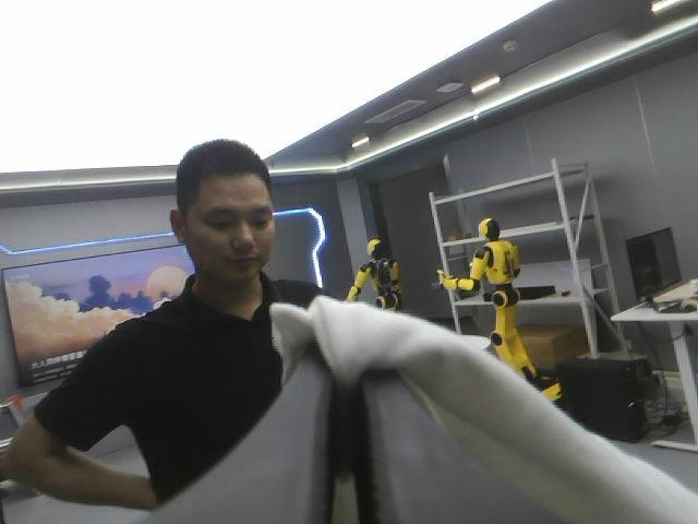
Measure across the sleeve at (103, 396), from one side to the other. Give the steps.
Physical size ≈ 13.2 cm
Edges: (74, 369), (128, 421)
Size in the image = √((128 − 74)² + (421 − 369)²) = 75 px
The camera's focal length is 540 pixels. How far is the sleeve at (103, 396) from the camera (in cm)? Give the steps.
Distance = focal length × physical size ÷ size in the image = 540 × 13.2 ÷ 75 = 95.0 cm
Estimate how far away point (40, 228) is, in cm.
545.4
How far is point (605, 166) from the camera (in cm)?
515.3
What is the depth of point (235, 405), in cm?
96.0
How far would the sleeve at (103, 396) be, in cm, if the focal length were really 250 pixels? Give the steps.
Distance = focal length × physical size ÷ size in the image = 250 × 13.2 ÷ 75 = 44.0 cm
